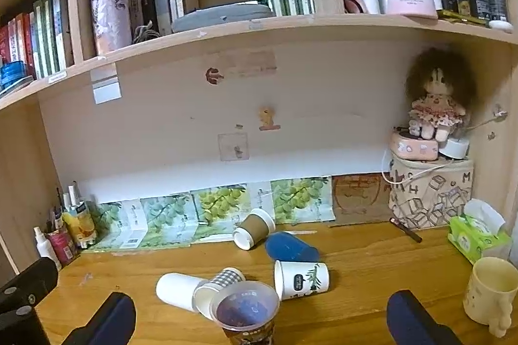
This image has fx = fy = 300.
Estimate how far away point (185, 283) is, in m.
0.506
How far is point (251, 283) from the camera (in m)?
0.400
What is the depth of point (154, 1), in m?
0.444
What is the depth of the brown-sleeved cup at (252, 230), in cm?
68.0
